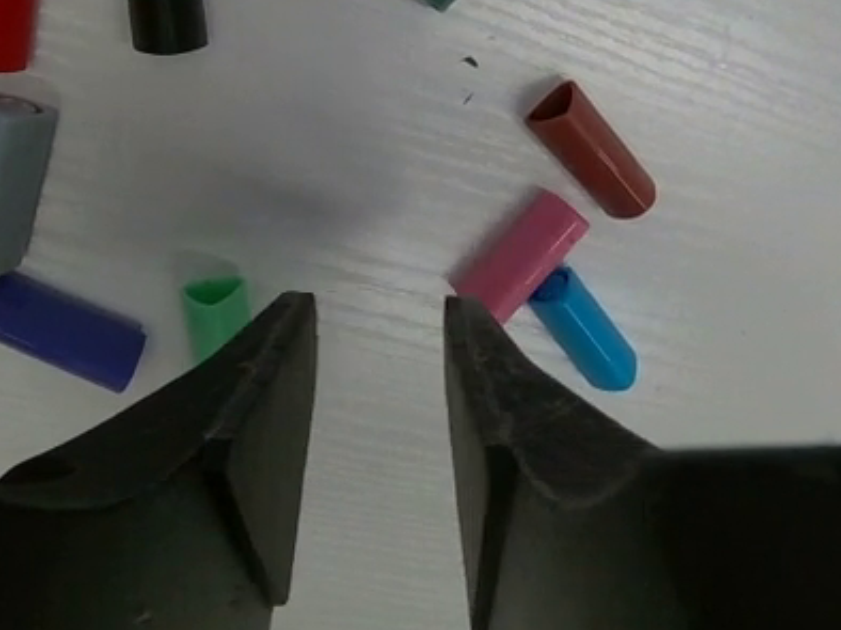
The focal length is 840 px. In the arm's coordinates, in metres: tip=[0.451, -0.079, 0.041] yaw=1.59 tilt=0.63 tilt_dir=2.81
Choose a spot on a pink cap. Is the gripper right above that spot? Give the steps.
Pink cap: at (530, 248)
Spot straight below the gripper: (355, 265)
Error right in the image ~ 0.036 m
Error up in the image ~ 0.002 m
Image right, in the arm's axes = (cos(yaw), sin(yaw)) = (cos(1.59), sin(1.59)) = (-0.019, 1.000)
Image up, in the arm's axes = (-sin(yaw), cos(yaw)) = (-1.000, -0.019)
Move = error right * image right + error up * image up = 0.036 * (-0.019, 1.000) + 0.002 * (-1.000, -0.019) = (-0.003, 0.036) m
Target = tip + move = (0.451, -0.079) + (-0.003, 0.036) = (0.448, -0.043) m
Length of the move = sqrt((-0.003)**2 + 0.036**2) = 0.036 m
Lined up (within 0.02 m)? 0.036 >= 0.02, so no
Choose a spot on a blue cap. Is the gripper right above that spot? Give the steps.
Blue cap: at (564, 304)
Spot straight below the gripper: (355, 265)
Error right in the image ~ 0.044 m
Error up in the image ~ -0.011 m
Image right, in the arm's axes = (cos(yaw), sin(yaw)) = (cos(1.59), sin(1.59)) = (-0.019, 1.000)
Image up, in the arm's axes = (-sin(yaw), cos(yaw)) = (-1.000, -0.019)
Move = error right * image right + error up * image up = 0.044 * (-0.019, 1.000) + (-0.011) * (-1.000, -0.019) = (0.010, 0.044) m
Target = tip + move = (0.451, -0.079) + (0.010, 0.044) = (0.461, -0.035) m
Length of the move = sqrt(0.010**2 + 0.044**2) = 0.045 m
Lined up (within 0.02 m)? 0.045 >= 0.02, so no
